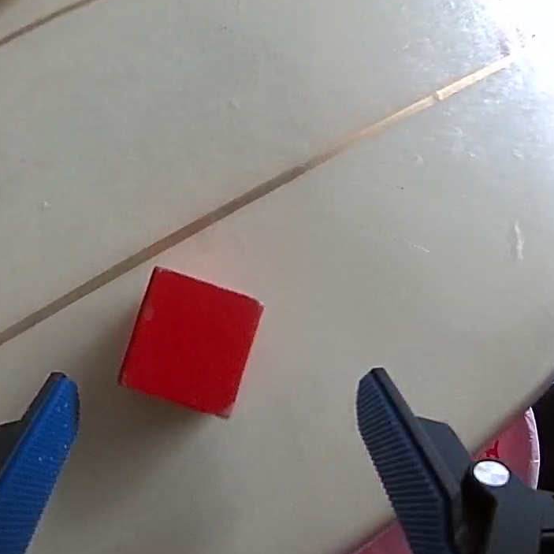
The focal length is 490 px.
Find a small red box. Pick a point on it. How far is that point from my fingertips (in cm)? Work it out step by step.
Where the fingertips would meet: at (220, 384), depth ≈ 13.1 cm
Small red box: at (192, 336), depth ≈ 11.5 cm
Forward = object depth - fingertip depth = 11.5 - 13.1 = -1.6 cm
Right of the fingertips ≈ -0.7 cm
Down from the fingertips ≈ -1.6 cm
Straight-line distance = √(forward² + right² + down²) = √((-1.6)² + (-0.7)² + (-1.6)²) = 2.4 cm
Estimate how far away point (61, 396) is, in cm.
10.7
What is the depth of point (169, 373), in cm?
11.2
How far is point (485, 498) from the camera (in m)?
0.066
